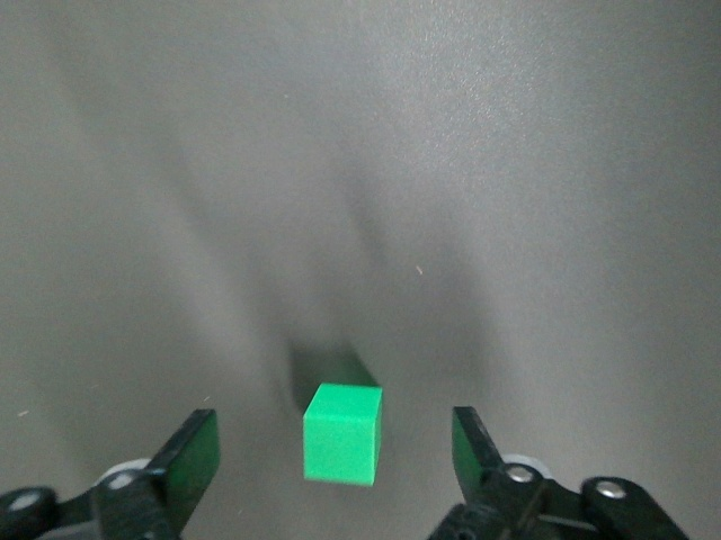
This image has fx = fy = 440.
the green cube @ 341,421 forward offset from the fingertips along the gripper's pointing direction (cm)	5
